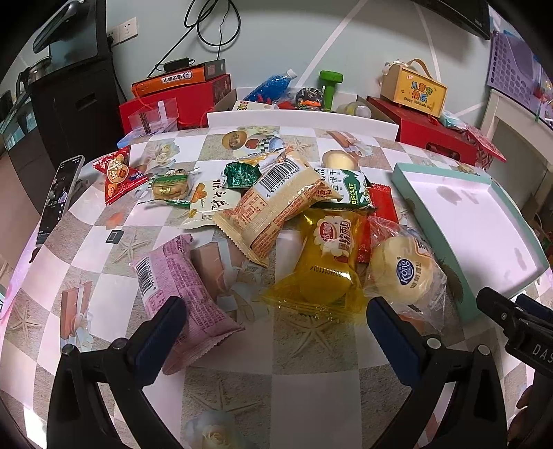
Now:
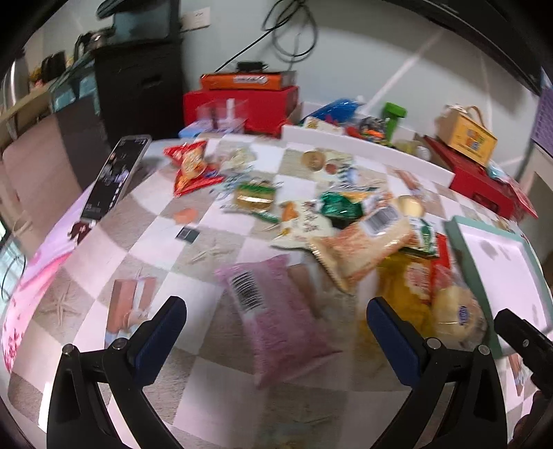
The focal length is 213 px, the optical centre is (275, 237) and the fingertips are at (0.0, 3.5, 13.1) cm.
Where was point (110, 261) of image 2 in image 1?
[58, 275]
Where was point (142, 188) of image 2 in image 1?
[80, 204]
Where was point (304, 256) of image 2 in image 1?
[215, 234]
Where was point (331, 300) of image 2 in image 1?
[243, 275]
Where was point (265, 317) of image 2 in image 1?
[155, 297]
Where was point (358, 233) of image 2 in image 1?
[252, 196]
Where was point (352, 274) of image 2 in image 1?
[254, 242]
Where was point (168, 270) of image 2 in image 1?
[99, 272]
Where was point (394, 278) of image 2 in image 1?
[307, 238]
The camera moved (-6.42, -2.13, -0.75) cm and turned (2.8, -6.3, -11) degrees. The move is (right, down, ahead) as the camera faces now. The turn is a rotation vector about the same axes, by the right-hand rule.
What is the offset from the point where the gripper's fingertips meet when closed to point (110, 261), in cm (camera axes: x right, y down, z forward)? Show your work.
In image 1: (58, 275)
Lens distortion: too large to triangulate
Depth ≈ 18.5 cm
Right of the camera ≈ -18.4 cm
Down from the camera ≈ 2.6 cm
Offset = (right, down, depth) - fingertips = (-18.4, 2.6, 18.5) - (0.0, 3.5, 13.1) = (-18.4, -0.9, 5.4) cm
Between the fingers? no
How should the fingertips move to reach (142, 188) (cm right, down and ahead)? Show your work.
In image 1: (80, 204)
Lens distortion: too large to triangulate
Depth ≈ 24.8 cm
Right of the camera ≈ -18.3 cm
Down from the camera ≈ -6.8 cm
Offset = (right, down, depth) - fingertips = (-18.3, -6.8, 24.8) - (0.0, 3.5, 13.1) = (-18.3, -10.3, 11.7) cm
Between the fingers? no
